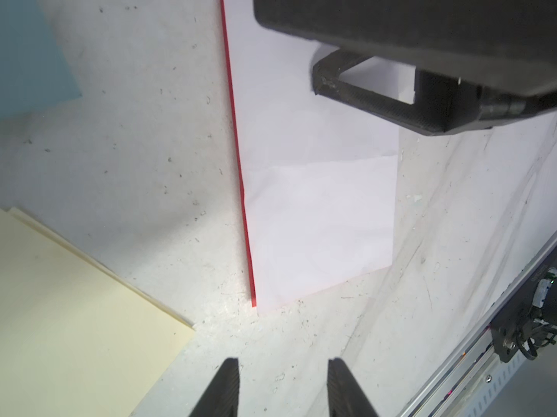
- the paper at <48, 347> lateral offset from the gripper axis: left by 12 cm
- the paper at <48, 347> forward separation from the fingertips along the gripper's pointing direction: 3 cm
